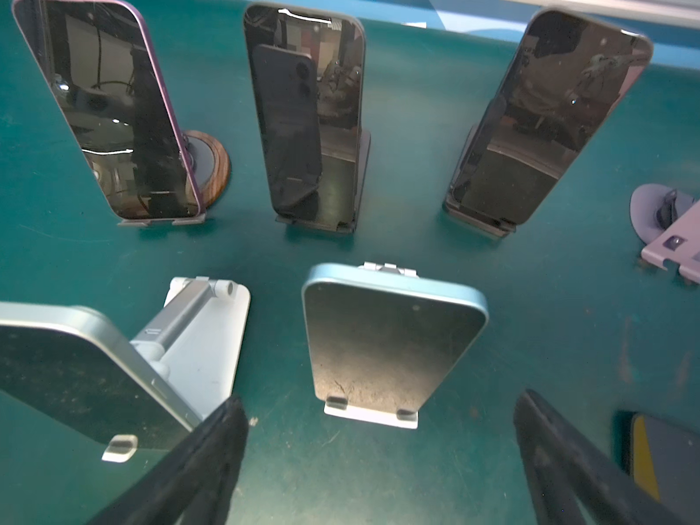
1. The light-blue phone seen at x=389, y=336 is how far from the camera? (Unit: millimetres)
I'd say 128 millimetres.
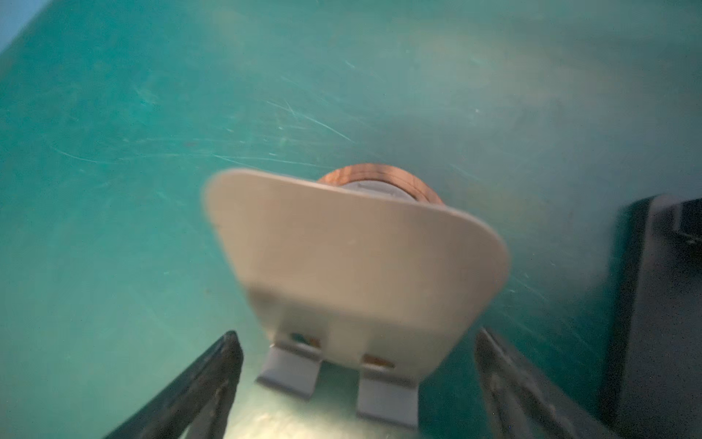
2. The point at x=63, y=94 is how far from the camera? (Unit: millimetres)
I'd say 196 millimetres.
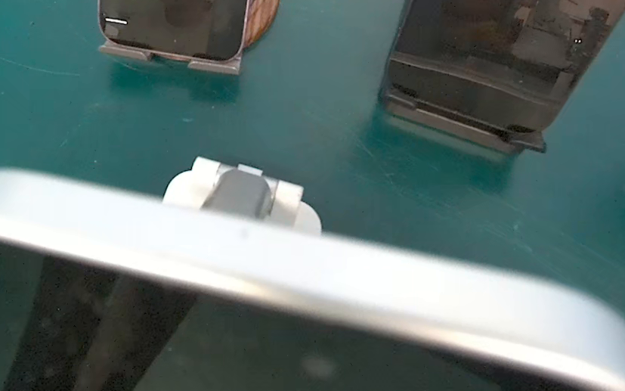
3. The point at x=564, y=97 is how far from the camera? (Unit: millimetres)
I'd say 230 millimetres.
